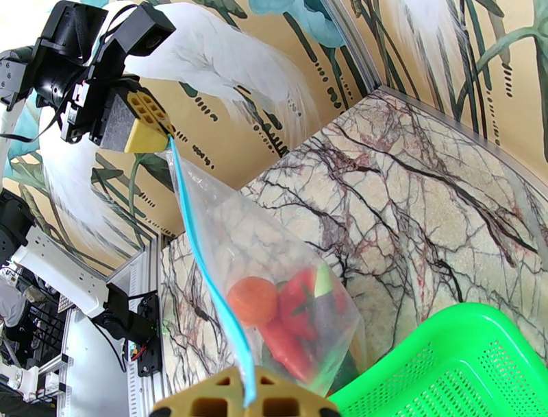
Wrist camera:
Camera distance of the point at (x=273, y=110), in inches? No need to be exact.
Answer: 25 inches.
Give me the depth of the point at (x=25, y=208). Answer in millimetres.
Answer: 324 millimetres.
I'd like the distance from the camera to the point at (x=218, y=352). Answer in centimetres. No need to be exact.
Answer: 41 centimetres.
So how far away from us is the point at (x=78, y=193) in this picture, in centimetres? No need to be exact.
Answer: 60 centimetres.
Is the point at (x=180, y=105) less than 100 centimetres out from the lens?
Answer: Yes.
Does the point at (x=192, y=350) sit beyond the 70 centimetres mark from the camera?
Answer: No.
